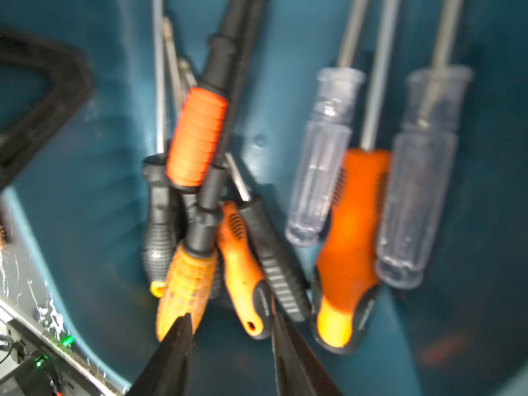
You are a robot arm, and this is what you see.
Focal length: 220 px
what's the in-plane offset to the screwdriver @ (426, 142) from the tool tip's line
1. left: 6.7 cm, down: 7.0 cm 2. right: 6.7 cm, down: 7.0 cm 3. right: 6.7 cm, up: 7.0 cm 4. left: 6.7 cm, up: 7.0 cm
3
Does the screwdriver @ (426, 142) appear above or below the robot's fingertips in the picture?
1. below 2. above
2
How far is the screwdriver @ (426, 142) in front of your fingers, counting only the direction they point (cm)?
1.7 cm
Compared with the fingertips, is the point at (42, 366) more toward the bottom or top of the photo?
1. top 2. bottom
2
